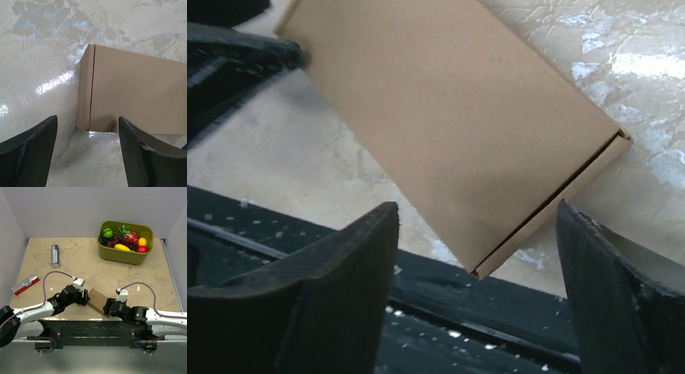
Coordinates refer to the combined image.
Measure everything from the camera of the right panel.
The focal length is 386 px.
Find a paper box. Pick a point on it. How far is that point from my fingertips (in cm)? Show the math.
Where the fingertips would meet: pixel (476, 210), depth: about 14.9 cm
Paper box: pixel (453, 90), depth: about 17.6 cm
Ahead = object depth - fingertip depth = 17.6 - 14.9 = 2.7 cm
Right of the fingertips: about -1.0 cm
Down from the fingertips: about -5.2 cm
Total distance = sqrt(ahead^2 + right^2 + down^2) = sqrt(2.7^2 + (-1.0)^2 + (-5.2)^2) = 5.9 cm
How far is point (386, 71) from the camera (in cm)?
19.1
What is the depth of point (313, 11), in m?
0.21
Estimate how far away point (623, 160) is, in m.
0.20
